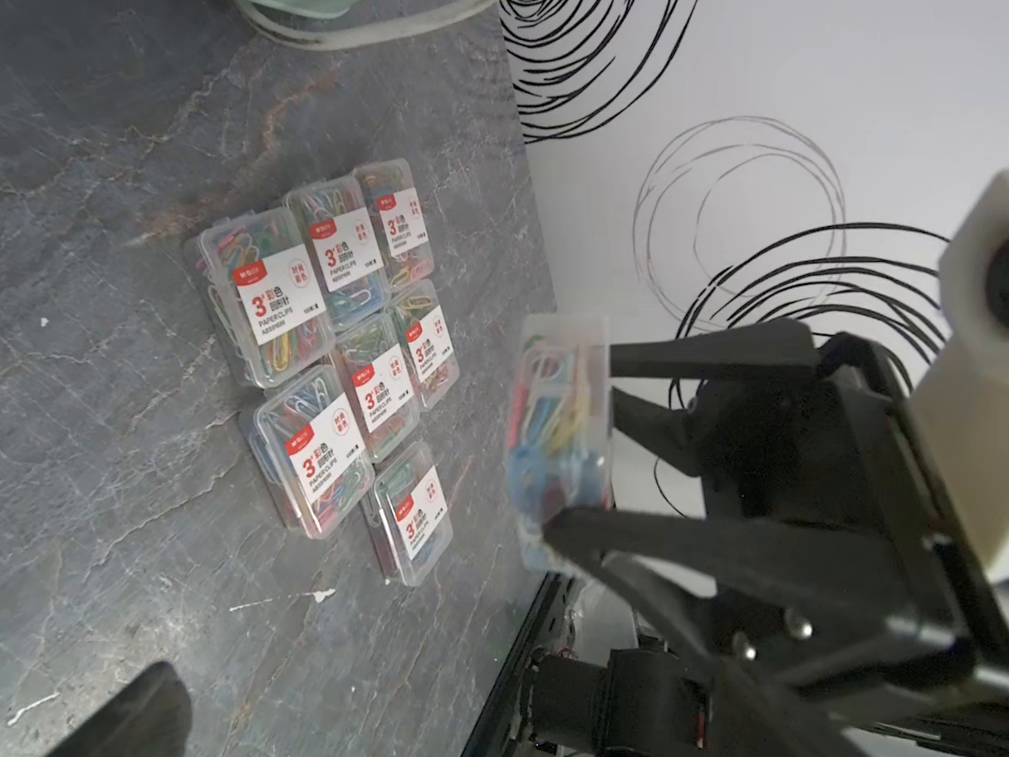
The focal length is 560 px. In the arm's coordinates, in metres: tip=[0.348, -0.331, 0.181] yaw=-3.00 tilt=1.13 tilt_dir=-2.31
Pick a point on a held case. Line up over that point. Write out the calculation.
Held case: pixel (558, 418)
Where the gripper would land: (9, 575)
Error right in the picture: about 0.055 m
Error up in the picture: about 0.045 m
Picture right, in the arm's axes = (cos(yaw), sin(yaw)) = (cos(-3.00), sin(-3.00)) = (-0.990, -0.141)
Picture up, in the arm's axes = (-sin(yaw), cos(yaw)) = (0.141, -0.990)
Move = error right * picture right + error up * picture up = 0.055 * (-0.990, -0.141) + 0.045 * (0.141, -0.990) = (-0.048, -0.052) m
Target = tip + move = (0.348, -0.331) + (-0.048, -0.052) = (0.300, -0.383) m
Length of the move = sqrt((-0.048)^2 + (-0.052)^2) = 0.071 m
Lined up before the move (within 0.02 m)? 0.071 >= 0.02, so no
